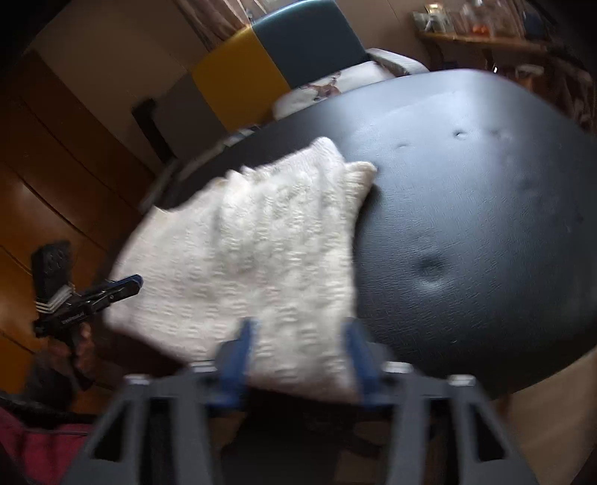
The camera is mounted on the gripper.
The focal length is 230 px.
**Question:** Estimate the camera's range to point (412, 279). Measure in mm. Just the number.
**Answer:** 151

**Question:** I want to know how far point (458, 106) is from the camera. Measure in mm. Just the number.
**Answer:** 223

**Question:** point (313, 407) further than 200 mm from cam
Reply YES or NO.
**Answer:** NO

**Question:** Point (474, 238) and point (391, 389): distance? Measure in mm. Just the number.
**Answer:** 141

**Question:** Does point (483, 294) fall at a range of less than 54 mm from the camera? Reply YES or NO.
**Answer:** NO

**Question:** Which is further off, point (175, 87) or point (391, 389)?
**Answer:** point (175, 87)

